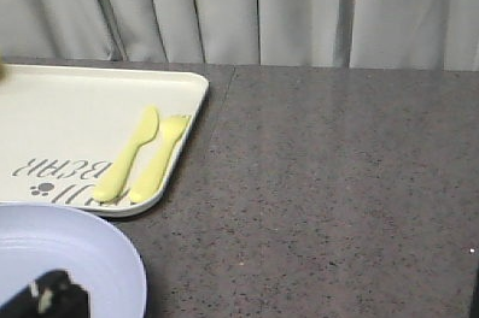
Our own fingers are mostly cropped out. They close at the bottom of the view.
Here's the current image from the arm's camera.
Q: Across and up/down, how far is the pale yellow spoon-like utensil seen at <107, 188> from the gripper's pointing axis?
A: 14.0 cm to the left, 14.3 cm down
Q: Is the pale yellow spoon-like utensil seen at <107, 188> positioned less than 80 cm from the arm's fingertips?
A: yes
